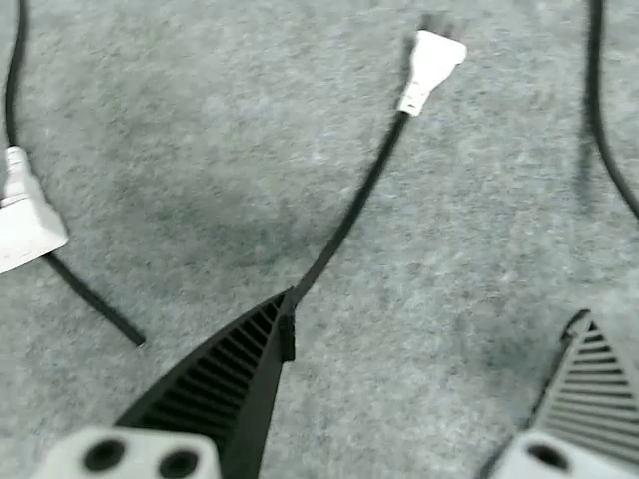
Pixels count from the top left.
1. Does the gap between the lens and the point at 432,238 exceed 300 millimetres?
no
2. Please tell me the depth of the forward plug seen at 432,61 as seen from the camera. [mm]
approximately 213 millimetres
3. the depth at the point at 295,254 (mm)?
approximately 221 millimetres
